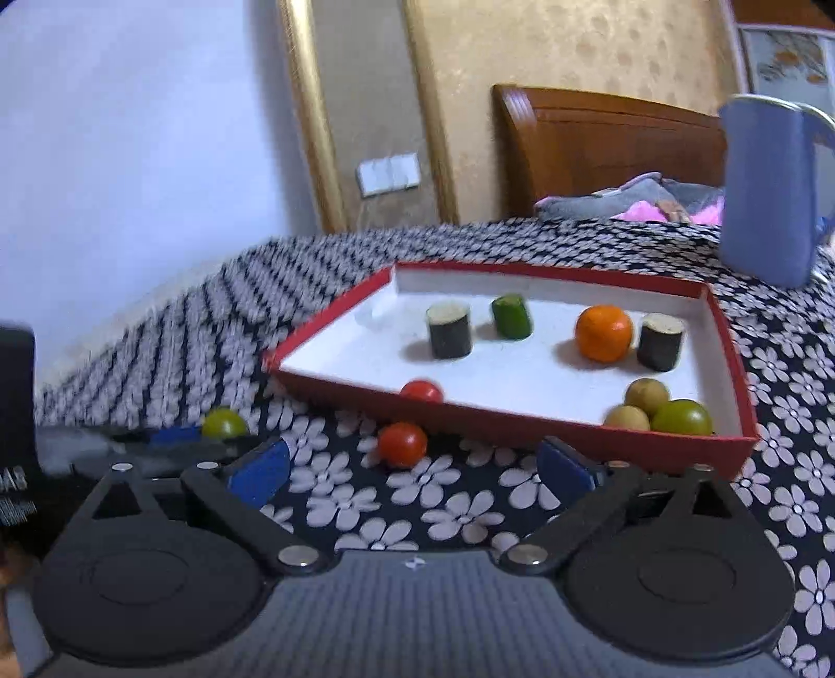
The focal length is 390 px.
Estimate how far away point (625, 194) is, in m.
1.149
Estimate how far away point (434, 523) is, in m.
0.173
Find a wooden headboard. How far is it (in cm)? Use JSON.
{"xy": [569, 142], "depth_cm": 113.0}
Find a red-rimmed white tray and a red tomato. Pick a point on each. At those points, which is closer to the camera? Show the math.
Red-rimmed white tray: at (514, 394), depth ~ 24.7 cm
Red tomato: at (401, 443), depth ~ 20.5 cm
Depths: 20.5 < 24.7
Answer: red tomato
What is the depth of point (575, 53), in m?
1.104
